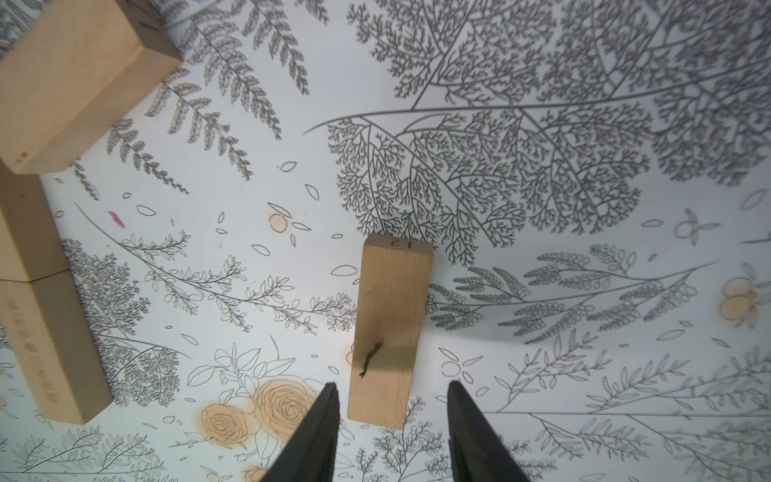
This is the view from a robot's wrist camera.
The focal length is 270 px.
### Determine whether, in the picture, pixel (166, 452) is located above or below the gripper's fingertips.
In the picture, pixel (166, 452) is below the gripper's fingertips.

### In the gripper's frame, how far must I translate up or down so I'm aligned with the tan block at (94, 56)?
Shift 9.9 cm up.

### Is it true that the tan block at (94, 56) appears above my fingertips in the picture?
Yes.

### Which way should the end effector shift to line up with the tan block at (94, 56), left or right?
Left for the tan block at (94, 56).

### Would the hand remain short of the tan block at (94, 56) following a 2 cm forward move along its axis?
Yes

